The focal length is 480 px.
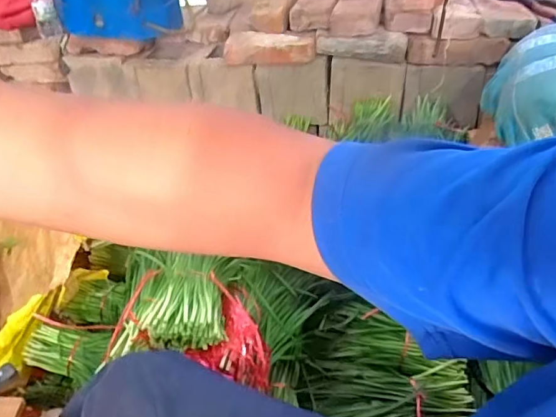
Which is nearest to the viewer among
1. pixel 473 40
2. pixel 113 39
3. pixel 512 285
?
pixel 512 285

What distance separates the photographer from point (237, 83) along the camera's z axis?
1.38m

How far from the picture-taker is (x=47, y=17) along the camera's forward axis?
1.51m

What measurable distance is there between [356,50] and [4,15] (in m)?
1.10

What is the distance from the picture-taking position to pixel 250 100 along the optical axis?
4.674ft

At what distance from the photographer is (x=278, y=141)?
25.9cm

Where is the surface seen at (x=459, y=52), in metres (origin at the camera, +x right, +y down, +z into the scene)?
(0.443, -0.380, 1.157)

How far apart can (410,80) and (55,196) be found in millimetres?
1129

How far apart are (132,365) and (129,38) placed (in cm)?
119.5

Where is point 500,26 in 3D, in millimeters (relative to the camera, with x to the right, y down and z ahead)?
(531, -434, 1129)

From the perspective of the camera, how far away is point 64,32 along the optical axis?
152.0 centimetres

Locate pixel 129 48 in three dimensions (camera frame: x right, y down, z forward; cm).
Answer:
(-44.5, -48.0, 143.0)

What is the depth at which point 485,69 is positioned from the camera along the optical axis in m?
1.19

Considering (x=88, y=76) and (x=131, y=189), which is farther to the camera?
(x=88, y=76)

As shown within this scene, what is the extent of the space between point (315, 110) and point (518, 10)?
59.0cm

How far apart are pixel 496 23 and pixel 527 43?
0.853 feet

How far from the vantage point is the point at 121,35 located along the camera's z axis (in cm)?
147.4

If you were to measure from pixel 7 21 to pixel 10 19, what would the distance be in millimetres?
13

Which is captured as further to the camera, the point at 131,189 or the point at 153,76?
the point at 153,76

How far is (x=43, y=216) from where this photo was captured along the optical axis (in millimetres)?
221

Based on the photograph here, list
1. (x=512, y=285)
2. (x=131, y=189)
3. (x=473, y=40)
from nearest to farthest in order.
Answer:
(x=512, y=285) → (x=131, y=189) → (x=473, y=40)

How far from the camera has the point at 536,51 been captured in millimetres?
877

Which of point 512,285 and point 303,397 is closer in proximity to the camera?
point 512,285
